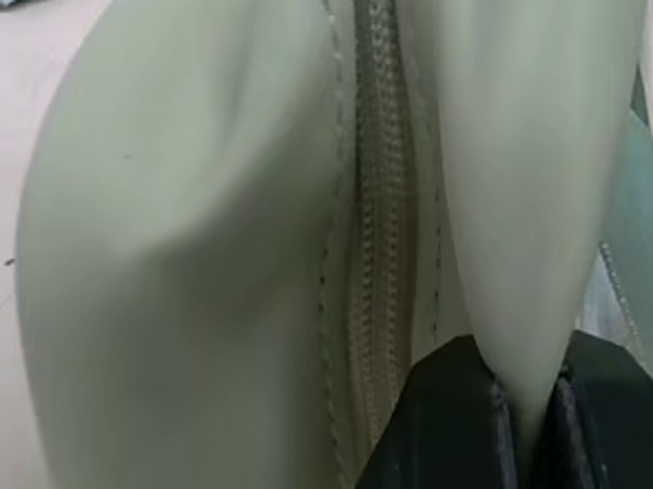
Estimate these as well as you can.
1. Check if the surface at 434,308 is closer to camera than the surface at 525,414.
no
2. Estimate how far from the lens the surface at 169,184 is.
~0.095 m
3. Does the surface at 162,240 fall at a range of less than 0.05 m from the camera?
no
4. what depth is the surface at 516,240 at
~0.079 m
